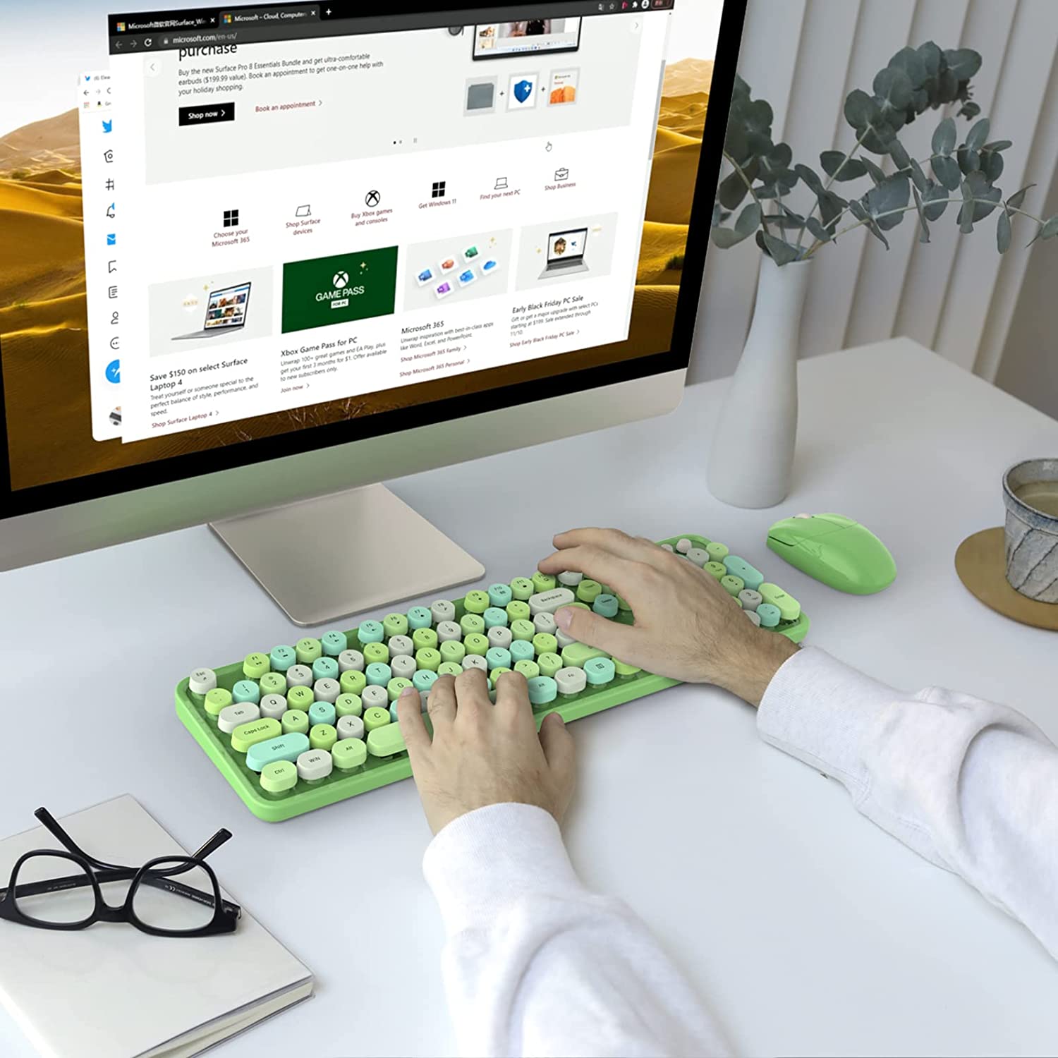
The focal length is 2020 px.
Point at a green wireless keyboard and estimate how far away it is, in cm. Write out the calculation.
Pixel: (367, 666)
Opposite edges: (202, 743), (782, 590)
Span in the image = √((782 - 202)² + (743 - 590)²) = 600 px
Physical span ≈ 33.2 cm
Depth = focal length · physical span / span in the image = 2020 · 33.2 / 600 = 111.8 cm
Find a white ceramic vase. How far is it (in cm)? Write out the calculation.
Pixel: (763, 396)
Opposite edges: (742, 506), (786, 264)
Span in the image = √((786 - 742)² + (506 - 264)²) = 246 px
Physical span ≈ 16.4 cm
Depth = focal length · physical span / span in the image = 2020 · 16.4 / 246 = 134.7 cm
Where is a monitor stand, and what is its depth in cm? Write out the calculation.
Pixel: (345, 554)
Opposite edges: (228, 548), (480, 563)
Span in the image = √((480 - 228)² + (563 - 548)²) = 252 px
Physical span ≈ 15.7 cm
Depth = focal length · physical span / span in the image = 2020 · 15.7 / 252 = 125.8 cm
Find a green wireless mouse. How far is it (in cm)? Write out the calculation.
Pixel: (834, 552)
Opposite edges: (770, 528), (895, 575)
Span in the image = √((895 - 770)² + (575 - 528)²) = 134 px
Physical span ≈ 8.5 cm
Depth = focal length · physical span / span in the image = 2020 · 8.5 / 134 = 128.1 cm
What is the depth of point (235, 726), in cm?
107.7
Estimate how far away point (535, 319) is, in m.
1.209
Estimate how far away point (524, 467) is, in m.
1.387
